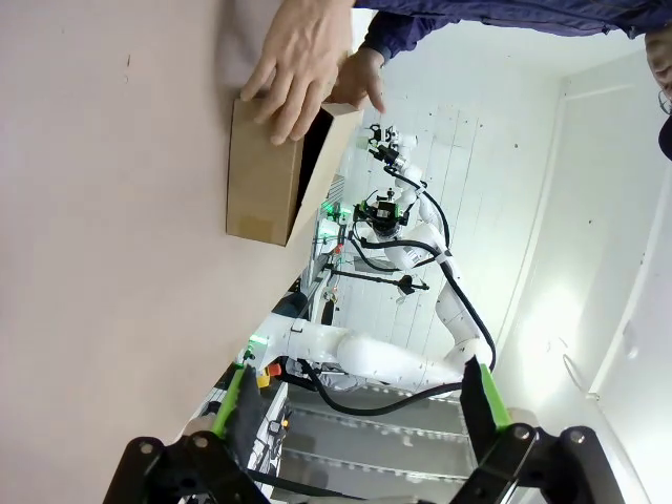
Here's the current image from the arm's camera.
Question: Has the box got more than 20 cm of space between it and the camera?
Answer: yes

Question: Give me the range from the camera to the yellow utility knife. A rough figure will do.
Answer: This image doesn't seem to have a yellow utility knife in it.

